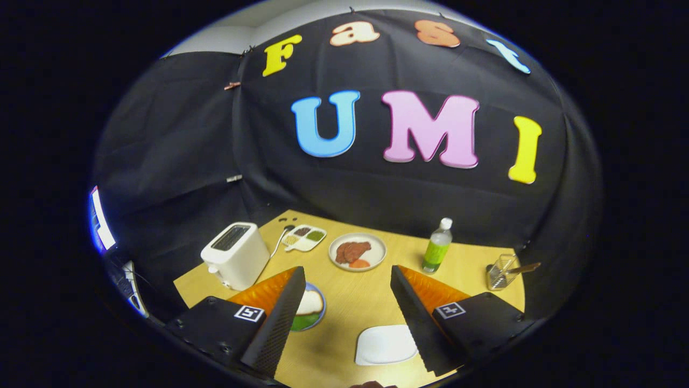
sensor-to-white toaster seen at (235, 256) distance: 14.6 inches
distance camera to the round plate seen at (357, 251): 22.4 inches
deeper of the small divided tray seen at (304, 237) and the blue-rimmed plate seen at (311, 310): the small divided tray
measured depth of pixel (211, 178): 31.6 inches
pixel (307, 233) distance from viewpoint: 27.7 inches
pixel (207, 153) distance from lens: 29.3 inches
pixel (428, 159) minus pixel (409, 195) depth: -3.5 inches
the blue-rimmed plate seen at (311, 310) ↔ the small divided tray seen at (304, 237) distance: 14.1 inches
